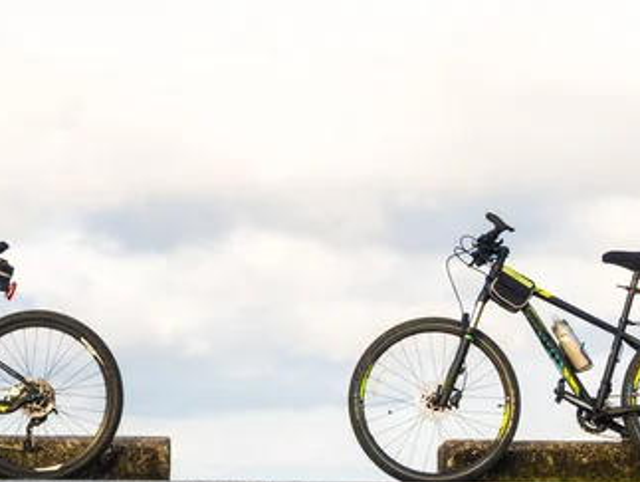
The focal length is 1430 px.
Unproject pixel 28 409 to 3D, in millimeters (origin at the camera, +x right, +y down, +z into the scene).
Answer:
(-1821, 1053, 8889)

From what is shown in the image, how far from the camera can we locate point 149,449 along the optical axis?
9.63 meters

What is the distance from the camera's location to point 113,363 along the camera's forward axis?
8907 millimetres

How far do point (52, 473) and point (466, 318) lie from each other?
282cm

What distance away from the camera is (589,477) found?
10.3m

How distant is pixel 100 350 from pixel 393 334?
6.13 feet

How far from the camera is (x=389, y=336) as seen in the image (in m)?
9.21

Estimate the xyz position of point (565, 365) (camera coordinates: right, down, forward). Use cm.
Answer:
(161, 82, 947)

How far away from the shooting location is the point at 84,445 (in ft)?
29.9

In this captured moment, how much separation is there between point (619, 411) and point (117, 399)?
3.28 m

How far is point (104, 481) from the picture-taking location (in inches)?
341

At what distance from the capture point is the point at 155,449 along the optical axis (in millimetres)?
9634

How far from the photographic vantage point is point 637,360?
9487 millimetres

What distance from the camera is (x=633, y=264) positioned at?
31.4ft

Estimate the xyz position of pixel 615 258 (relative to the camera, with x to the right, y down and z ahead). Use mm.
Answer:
(1957, 120, 9590)
